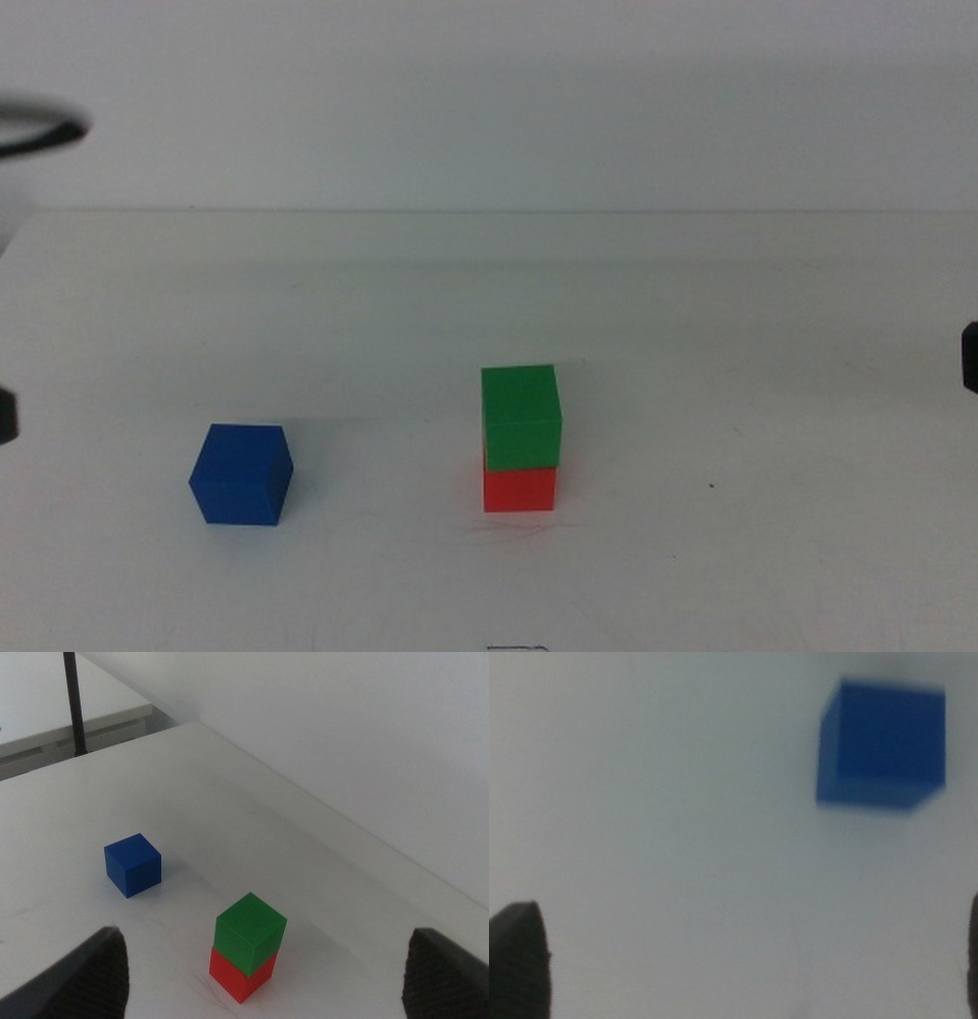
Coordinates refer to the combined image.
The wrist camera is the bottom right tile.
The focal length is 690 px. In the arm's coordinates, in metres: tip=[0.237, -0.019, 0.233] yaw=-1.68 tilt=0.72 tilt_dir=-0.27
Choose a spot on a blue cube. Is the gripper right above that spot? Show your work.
Blue cube: pixel (880, 743)
Going straight down, the gripper lands at: (696, 992)
Offset right in the image ≈ 0.079 m
Offset up in the image ≈ 0.102 m
Image right, in the arm's axes = (cos(yaw), sin(yaw)) = (cos(-1.68), sin(-1.68)) = (-0.109, -0.994)
Image up, in the arm's axes = (-sin(yaw), cos(yaw)) = (0.994, -0.109)
Move = offset right × image right + offset up × image up = 0.079 × (-0.109, -0.994) + 0.102 × (0.994, -0.109) = (0.093, -0.090) m
New position = tip + move = (0.237, -0.019) + (0.093, -0.090) = (0.330, -0.109) m
Distance to move = √(0.093² + (-0.090)²) = 0.129 m
Lined up (within 0.02 m)? 0.129 ≥ 0.02, so no
